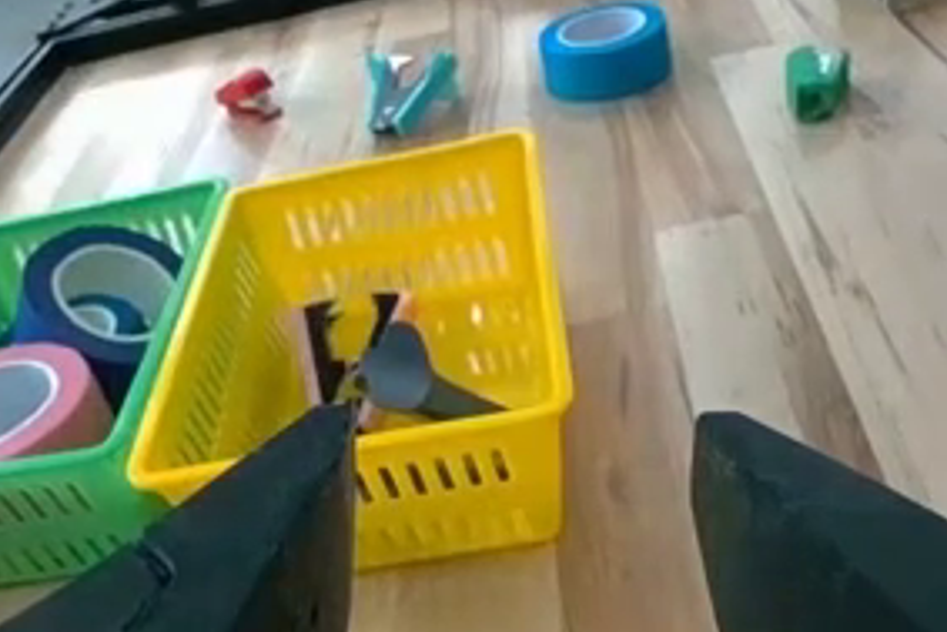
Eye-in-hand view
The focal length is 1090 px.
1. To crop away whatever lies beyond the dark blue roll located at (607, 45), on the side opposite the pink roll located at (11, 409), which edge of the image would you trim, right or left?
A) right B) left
A
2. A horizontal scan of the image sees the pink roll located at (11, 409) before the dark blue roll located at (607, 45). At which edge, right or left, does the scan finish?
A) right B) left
A
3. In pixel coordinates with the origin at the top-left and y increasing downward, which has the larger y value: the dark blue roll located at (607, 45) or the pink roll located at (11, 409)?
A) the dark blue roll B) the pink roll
B
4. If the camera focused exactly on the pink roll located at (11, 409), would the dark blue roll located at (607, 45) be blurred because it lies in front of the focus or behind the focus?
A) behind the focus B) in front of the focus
A
